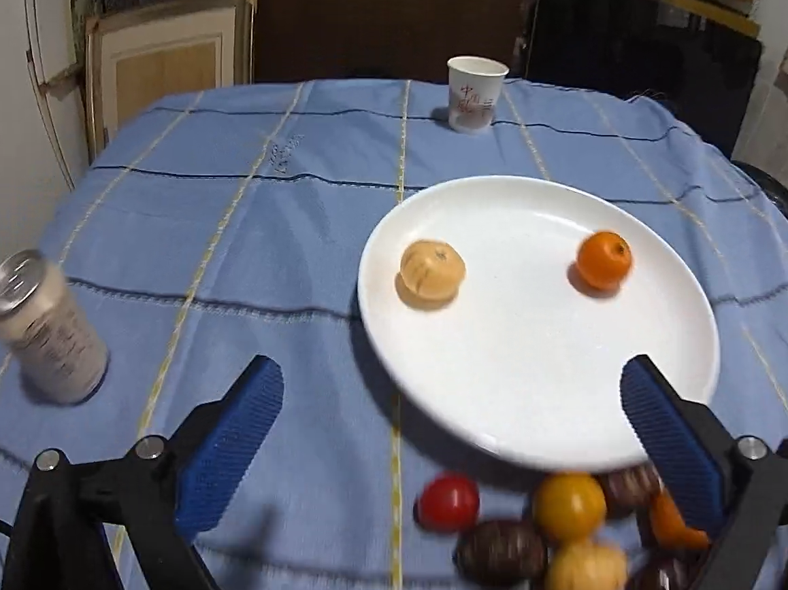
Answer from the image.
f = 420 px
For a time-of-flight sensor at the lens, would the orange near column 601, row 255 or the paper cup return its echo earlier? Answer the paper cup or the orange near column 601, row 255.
the orange
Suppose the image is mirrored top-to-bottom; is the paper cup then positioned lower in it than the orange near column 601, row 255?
yes
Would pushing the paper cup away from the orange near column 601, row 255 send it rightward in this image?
no
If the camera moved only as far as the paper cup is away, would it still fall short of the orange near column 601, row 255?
no
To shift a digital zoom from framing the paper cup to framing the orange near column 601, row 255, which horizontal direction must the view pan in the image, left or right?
right
